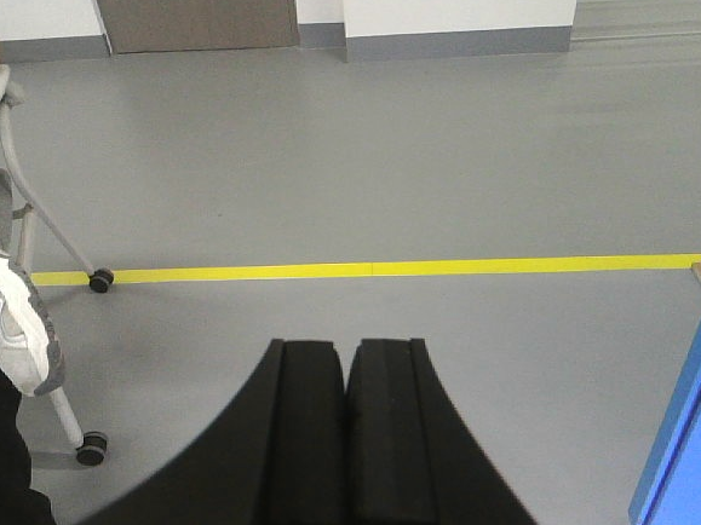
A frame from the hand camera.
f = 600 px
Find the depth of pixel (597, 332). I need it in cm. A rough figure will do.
The depth is 132 cm.
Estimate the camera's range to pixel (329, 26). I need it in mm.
I'd say 2795 mm.
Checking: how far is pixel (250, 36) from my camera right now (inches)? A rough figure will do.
It's roughly 113 in from the lens.
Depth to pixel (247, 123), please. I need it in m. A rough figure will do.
2.25 m, roughly.
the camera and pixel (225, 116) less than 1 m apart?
no
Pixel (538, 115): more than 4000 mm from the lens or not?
no
